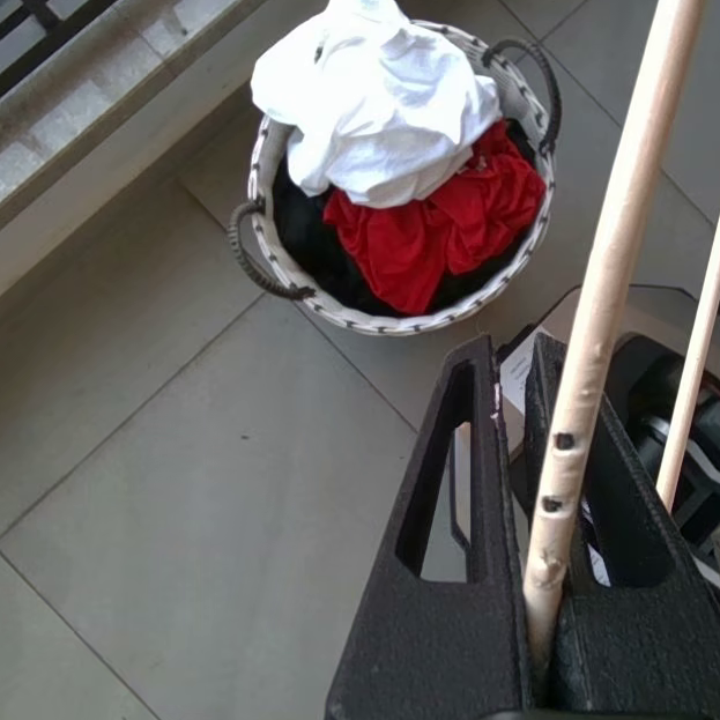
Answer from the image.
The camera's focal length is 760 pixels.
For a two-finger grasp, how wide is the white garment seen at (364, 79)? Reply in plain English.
The white garment seen at (364, 79) measures 0.237 metres across.
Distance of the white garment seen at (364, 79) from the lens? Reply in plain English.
The depth at the white garment seen at (364, 79) is 0.796 metres.
